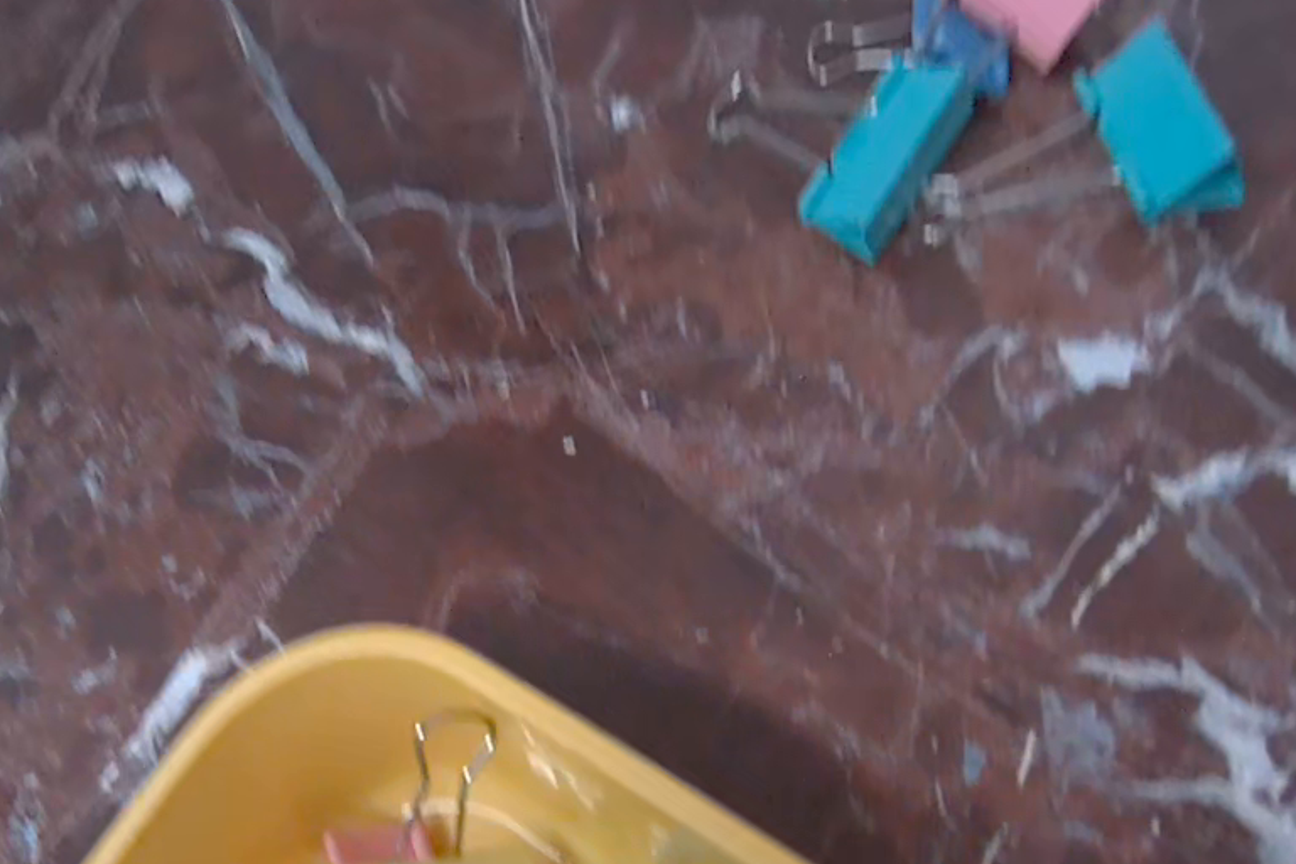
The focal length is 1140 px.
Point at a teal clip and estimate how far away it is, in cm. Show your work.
Position in the image: (859, 199)
Opposite edges: (831, 239), (949, 68)
Apparent size = sqrt((949 - 831)**2 + (239 - 68)**2) = 208 px
Real size ~ 5.6 cm
Depth = focal length * real size / apparent size = 1140 * 5.6 / 208 = 30.7 cm
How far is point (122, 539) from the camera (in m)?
0.372
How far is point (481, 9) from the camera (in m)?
0.440
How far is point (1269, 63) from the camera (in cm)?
32.1
